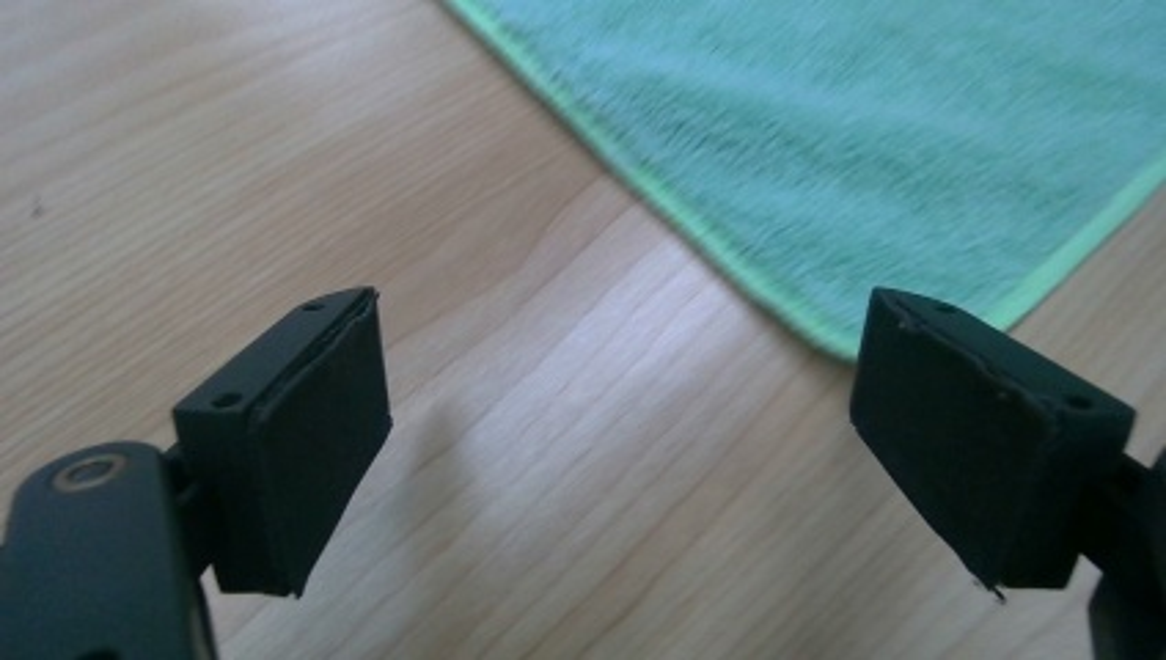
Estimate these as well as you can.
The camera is 12 cm above the tabletop.
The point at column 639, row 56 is 0 cm above the tabletop.
